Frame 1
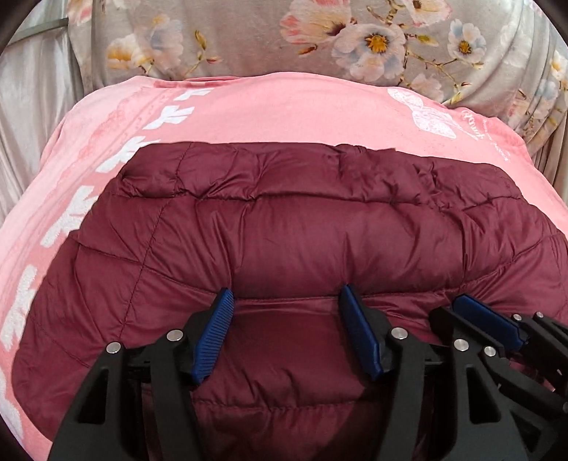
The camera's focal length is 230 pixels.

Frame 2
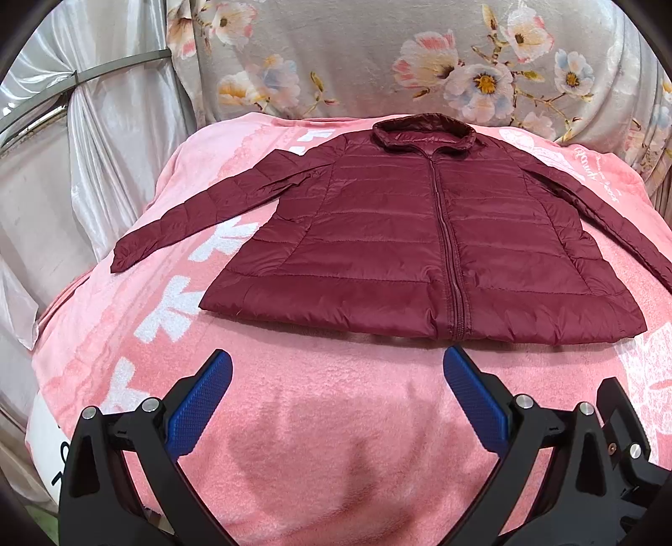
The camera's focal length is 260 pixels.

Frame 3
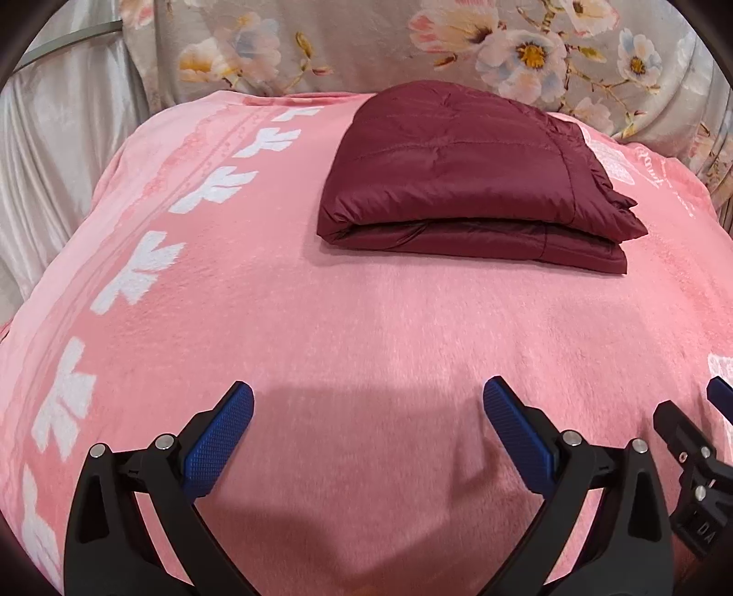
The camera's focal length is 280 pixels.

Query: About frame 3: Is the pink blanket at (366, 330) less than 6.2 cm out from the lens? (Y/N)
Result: N.
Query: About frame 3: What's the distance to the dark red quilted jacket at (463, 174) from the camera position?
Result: About 14.9 cm.
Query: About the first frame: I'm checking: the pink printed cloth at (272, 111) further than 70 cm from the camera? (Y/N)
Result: N.
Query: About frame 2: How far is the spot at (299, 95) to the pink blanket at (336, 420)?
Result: It comes to 82.2 cm.
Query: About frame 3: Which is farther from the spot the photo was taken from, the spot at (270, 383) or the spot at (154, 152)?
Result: The farther one is the spot at (154, 152).
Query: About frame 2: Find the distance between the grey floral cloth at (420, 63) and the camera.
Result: The grey floral cloth at (420, 63) sits about 47.7 cm away.
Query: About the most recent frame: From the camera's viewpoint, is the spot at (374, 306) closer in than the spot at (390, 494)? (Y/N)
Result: N.
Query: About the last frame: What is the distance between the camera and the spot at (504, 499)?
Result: Around 8.5 cm.
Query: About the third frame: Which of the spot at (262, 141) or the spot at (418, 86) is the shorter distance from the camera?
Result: The closer one is the spot at (418, 86).
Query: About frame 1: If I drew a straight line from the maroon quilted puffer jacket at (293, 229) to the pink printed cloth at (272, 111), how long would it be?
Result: About 33.6 cm.
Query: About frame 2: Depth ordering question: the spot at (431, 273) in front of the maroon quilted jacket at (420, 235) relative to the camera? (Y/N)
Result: Y.
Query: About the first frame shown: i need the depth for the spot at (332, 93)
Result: That's 42.6 cm.
